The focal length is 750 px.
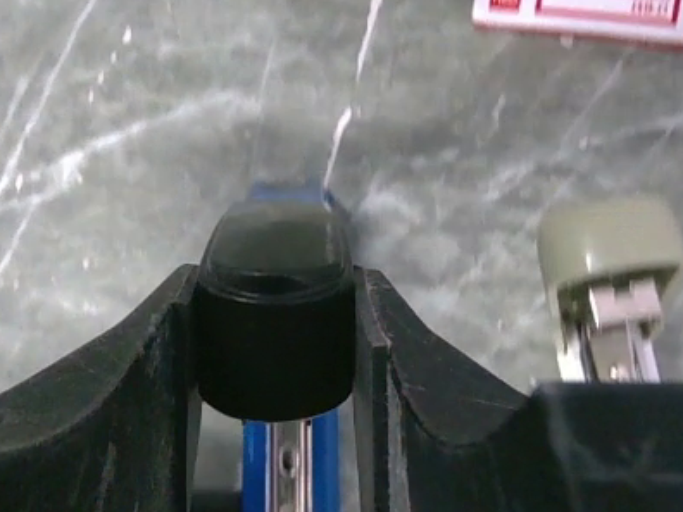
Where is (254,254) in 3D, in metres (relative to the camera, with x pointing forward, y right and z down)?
(0.124, -0.015, 0.000)

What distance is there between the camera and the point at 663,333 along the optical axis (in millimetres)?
255

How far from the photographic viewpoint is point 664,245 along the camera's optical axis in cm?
14.7

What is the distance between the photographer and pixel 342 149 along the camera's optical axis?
280 millimetres

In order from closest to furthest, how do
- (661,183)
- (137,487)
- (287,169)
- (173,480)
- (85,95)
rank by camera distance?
(137,487), (173,480), (661,183), (287,169), (85,95)

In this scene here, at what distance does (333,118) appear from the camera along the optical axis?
28.0 centimetres

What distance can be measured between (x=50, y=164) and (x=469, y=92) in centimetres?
18.1

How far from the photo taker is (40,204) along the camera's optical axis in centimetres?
32.1

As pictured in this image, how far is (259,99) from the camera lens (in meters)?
0.288

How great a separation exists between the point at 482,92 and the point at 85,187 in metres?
0.169

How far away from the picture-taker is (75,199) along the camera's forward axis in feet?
1.036

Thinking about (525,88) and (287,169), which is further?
(287,169)

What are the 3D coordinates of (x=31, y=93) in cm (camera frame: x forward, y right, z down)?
(31.7, -13.6, -7.1)

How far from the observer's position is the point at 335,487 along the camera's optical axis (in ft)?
0.924

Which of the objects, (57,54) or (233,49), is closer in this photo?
(233,49)

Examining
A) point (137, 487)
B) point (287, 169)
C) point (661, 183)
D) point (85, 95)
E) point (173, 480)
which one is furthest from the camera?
point (85, 95)

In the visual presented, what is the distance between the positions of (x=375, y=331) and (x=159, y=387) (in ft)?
0.104

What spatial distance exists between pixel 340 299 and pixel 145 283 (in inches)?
7.86

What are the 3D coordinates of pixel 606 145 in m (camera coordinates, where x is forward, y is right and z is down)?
(0.254, 0.089, -0.038)

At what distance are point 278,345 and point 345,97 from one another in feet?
0.556

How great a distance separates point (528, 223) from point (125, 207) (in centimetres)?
16.2

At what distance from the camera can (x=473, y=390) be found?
8.7cm

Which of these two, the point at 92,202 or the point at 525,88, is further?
the point at 92,202
